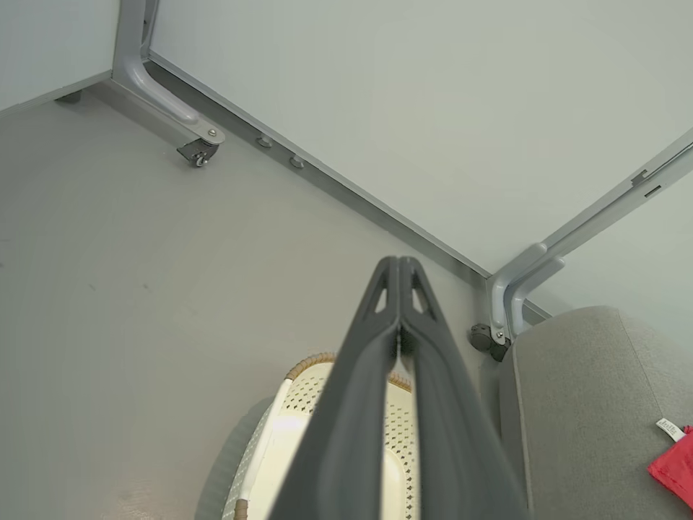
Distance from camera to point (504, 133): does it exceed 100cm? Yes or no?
no
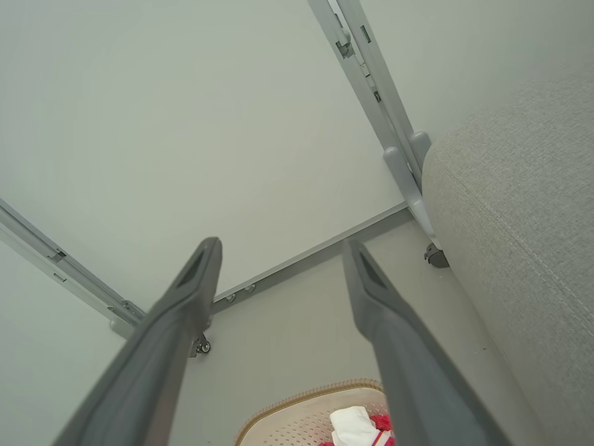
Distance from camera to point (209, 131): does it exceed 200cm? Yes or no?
no
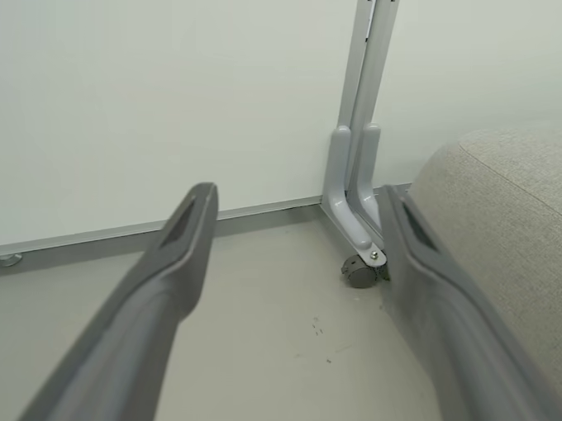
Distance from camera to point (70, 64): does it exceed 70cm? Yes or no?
no
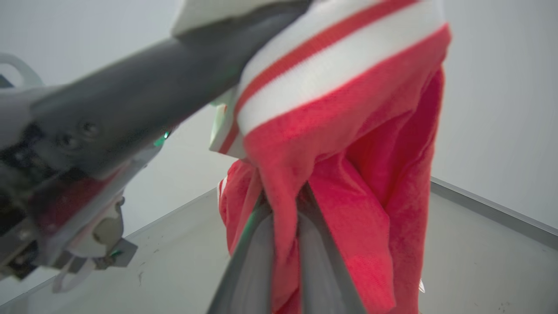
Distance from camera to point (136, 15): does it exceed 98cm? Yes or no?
no
